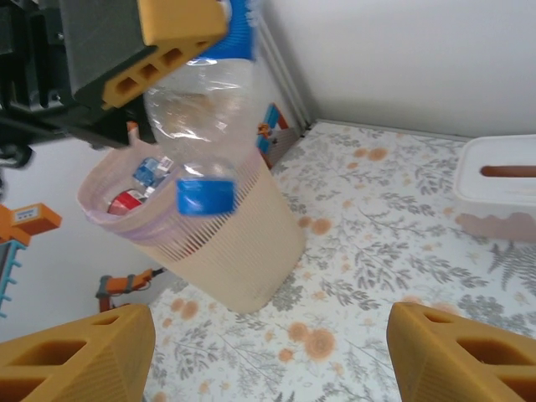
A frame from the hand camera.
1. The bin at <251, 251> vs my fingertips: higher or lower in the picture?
Higher
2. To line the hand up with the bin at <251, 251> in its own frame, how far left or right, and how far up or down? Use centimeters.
Left by 2.5 cm / down by 19.9 cm
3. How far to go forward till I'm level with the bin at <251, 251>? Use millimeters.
About 317 mm
